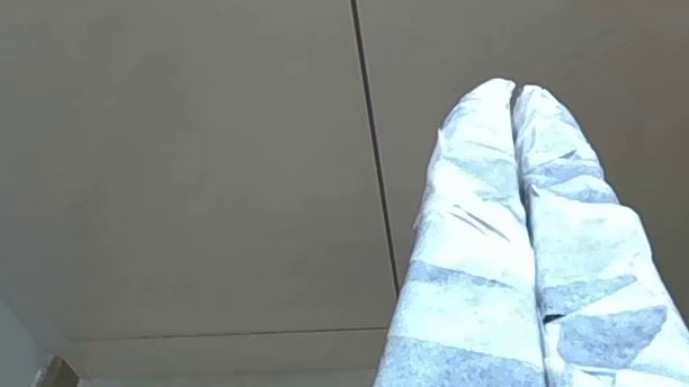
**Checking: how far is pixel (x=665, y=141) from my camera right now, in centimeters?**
76.8

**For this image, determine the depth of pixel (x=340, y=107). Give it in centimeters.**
76.7

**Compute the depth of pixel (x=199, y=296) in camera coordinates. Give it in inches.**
41.0

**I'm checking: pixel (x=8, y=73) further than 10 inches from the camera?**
Yes.

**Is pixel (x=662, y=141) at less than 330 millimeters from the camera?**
No.

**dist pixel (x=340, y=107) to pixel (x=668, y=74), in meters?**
0.332

